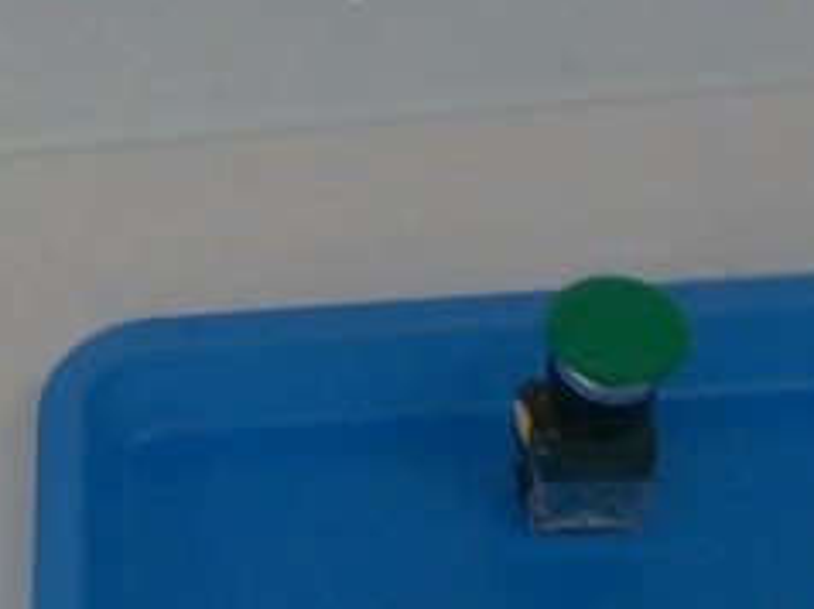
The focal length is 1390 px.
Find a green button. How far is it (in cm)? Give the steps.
Location: (620, 333)
Opposite edges: (548, 333), (689, 333)
Span in the image = 689 − 548 = 141 px
Real span ≈ 3.7 cm
Depth = focal length × real span / span in the image = 1390 × 3.7 / 141 = 36.5 cm
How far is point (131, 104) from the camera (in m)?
0.54
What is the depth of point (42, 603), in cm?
36.2
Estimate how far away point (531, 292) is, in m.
0.48
